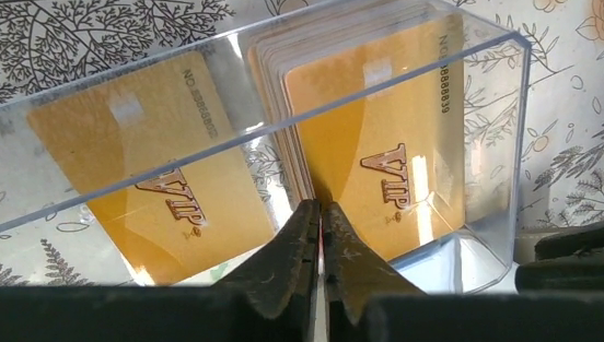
- Compare the point at [280, 91] with the point at [583, 168]: which one is closer to the camera?
= point at [280, 91]
- In the actual world, the point at [584, 187] is how far from the point at [390, 96], in centimetres? No need to be exact.
= 19
- How far is the point at [583, 168] located from the point at [252, 201], in centimetres? No need to be exact.
= 19
